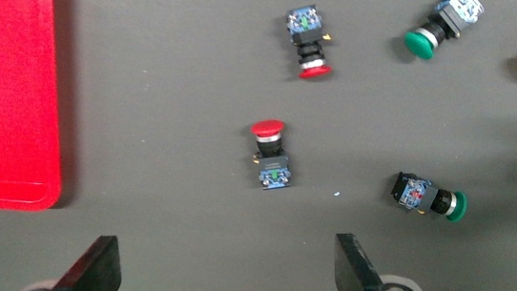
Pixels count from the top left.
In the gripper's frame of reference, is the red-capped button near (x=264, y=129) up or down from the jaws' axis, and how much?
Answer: 1.1 inches up.
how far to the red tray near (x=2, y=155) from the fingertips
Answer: 17.0 inches.
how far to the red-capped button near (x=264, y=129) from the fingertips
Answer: 10.5 inches.
